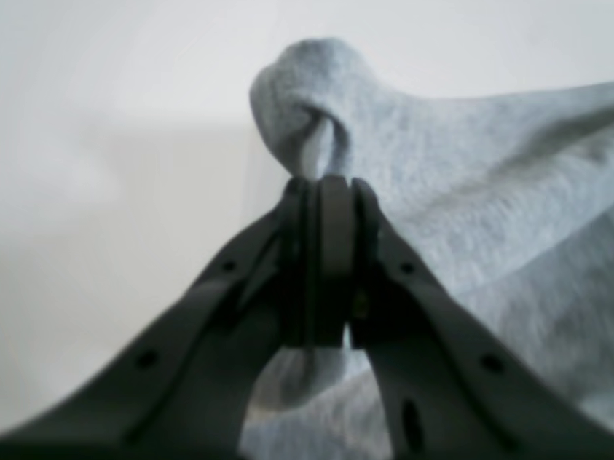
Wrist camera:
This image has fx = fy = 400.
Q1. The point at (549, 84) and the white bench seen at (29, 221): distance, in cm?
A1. ~32.2 centimeters

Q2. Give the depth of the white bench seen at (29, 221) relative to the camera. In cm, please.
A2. Its depth is about 26.0 centimeters.

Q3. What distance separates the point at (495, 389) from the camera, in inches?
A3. The camera is 2.2 inches from the point at (495, 389).

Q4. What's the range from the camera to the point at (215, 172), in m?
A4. That's 0.236 meters.

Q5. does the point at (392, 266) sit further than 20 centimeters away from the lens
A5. no

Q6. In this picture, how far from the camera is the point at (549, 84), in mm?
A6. Approximately 210 millimeters.

